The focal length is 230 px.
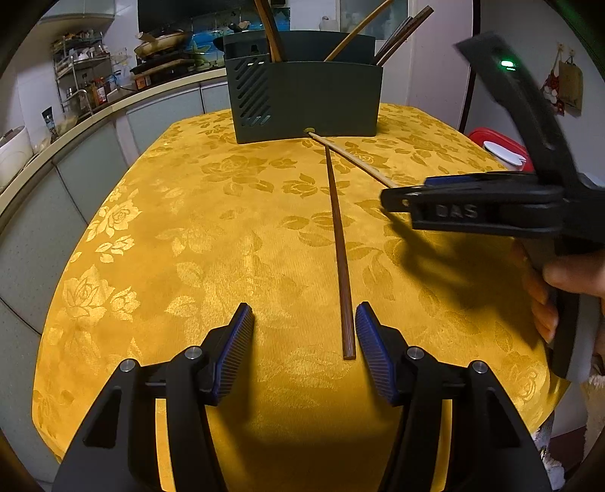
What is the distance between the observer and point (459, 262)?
0.487 feet

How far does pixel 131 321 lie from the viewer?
12.1 centimetres

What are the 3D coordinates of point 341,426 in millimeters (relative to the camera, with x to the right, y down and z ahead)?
(19, 82, 86)

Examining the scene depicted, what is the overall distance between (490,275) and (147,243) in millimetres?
283

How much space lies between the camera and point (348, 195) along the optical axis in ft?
0.668

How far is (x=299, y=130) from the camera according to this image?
0.973ft

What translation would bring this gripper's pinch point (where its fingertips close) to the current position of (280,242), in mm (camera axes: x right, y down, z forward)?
(-15, -42, 35)

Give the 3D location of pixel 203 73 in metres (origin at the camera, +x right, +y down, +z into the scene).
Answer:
(-0.392, -0.706, 0.666)

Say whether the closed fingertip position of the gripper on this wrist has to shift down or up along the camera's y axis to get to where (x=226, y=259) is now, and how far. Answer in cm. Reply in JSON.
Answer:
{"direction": "up", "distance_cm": 2.9}

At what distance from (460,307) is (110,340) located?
234mm

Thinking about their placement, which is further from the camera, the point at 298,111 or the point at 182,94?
the point at 182,94

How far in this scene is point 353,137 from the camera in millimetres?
307

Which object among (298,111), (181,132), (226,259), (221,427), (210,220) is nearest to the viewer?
(221,427)

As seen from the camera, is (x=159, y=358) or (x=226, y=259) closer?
(x=159, y=358)

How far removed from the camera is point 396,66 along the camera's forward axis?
0.627 meters

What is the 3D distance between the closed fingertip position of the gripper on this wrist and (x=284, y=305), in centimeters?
1.1

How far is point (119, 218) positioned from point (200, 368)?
0.732ft

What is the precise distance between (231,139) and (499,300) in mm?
376

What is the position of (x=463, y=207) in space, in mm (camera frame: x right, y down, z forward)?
(75, -21, 88)

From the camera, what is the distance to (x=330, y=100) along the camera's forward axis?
265 millimetres

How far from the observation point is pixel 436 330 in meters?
0.116

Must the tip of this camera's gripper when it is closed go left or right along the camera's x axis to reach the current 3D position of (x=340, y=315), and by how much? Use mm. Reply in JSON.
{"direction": "right", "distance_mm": 22}

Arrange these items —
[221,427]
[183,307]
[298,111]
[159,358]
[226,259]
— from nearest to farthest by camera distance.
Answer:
[221,427] < [159,358] < [183,307] < [226,259] < [298,111]

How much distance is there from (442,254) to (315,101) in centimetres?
24.7

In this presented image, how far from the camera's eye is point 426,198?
0.336ft

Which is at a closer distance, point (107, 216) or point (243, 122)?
point (107, 216)

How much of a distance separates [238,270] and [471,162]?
1.213 feet
